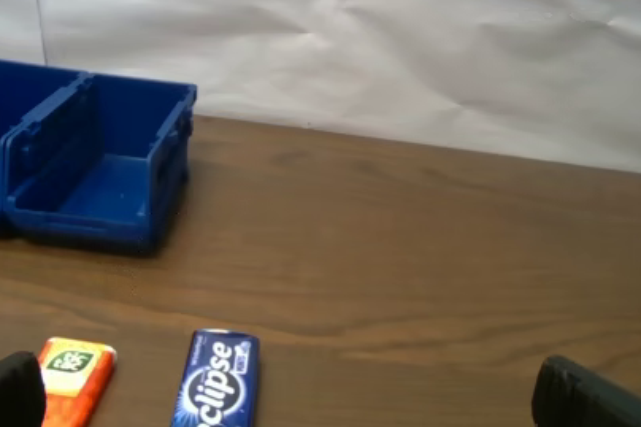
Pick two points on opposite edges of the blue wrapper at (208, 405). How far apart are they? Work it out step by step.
Real size ≈ 3.8 cm
Opposite edges: (176, 401), (253, 411)
Size in the image = √((253 - 176)² + (411 - 401)²) = 78 px
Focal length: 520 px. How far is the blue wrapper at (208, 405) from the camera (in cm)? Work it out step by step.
Depth = focal length · real size / size in the image = 520 · 3.8 / 78 = 25.3 cm
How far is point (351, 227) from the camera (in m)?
0.45
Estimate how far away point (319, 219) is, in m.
0.46
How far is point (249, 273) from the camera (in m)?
0.38
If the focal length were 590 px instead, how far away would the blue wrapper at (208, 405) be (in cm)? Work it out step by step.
Depth = focal length · real size / size in the image = 590 · 3.8 / 78 = 28.7 cm
